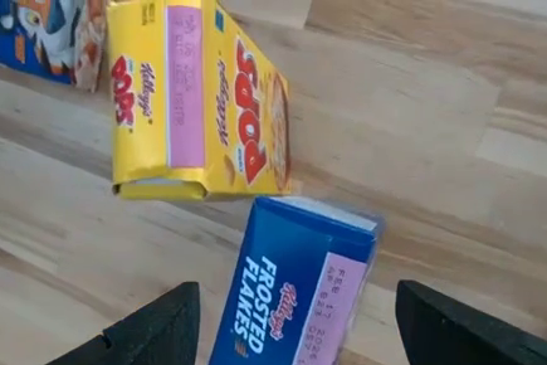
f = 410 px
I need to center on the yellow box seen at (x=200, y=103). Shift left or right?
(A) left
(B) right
(A)
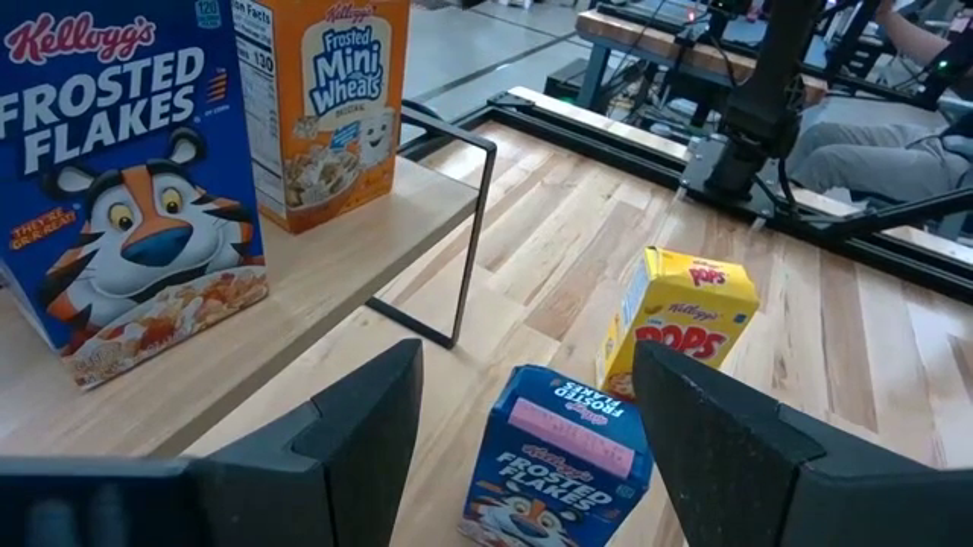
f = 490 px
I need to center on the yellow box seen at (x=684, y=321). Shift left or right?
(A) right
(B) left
(A)
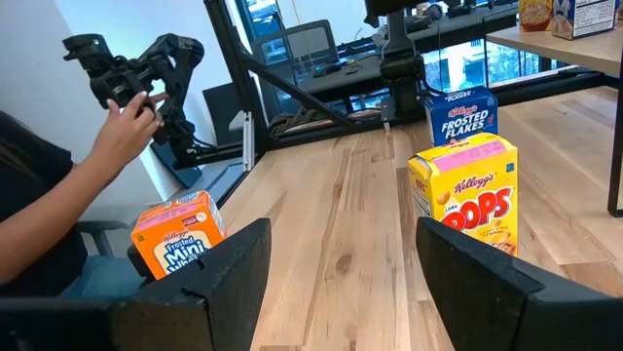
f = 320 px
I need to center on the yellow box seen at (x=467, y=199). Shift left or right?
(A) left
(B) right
(B)
